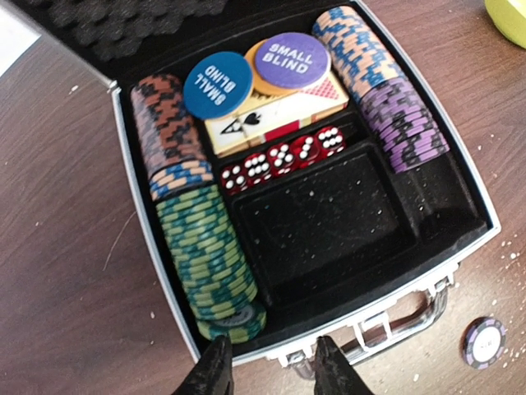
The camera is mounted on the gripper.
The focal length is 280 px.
<question>If you swept your gaze across the photo from one side edge to the other, which edge, right or left, should you start from to reach the case at (x=393, y=238) as early as possible?
A: right B: left</question>
<answer>A</answer>
<question>Panning which way, right or left, would carry the case at (x=393, y=238) out of view before it ever reaches the centre?
A: left B: right</question>
<answer>A</answer>
